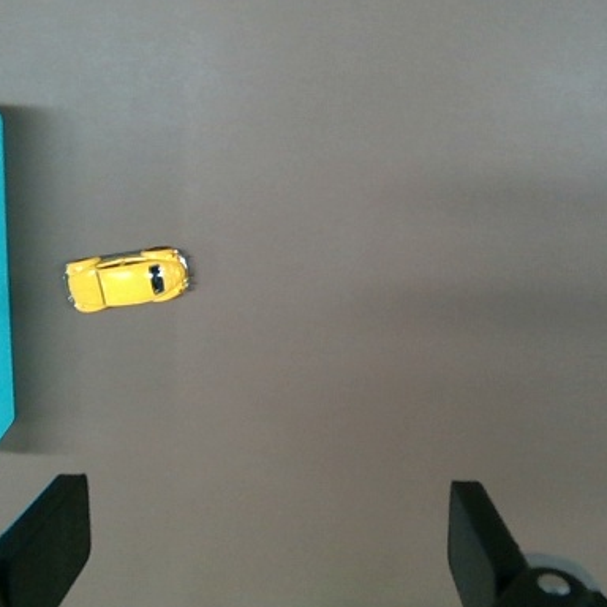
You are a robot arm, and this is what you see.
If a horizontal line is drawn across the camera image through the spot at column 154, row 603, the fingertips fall above it.
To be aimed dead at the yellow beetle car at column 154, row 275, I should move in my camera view up.
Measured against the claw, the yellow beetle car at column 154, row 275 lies left.
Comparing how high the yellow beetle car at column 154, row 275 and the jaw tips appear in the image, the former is higher.
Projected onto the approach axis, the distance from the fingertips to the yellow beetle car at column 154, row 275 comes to 15.0 inches.
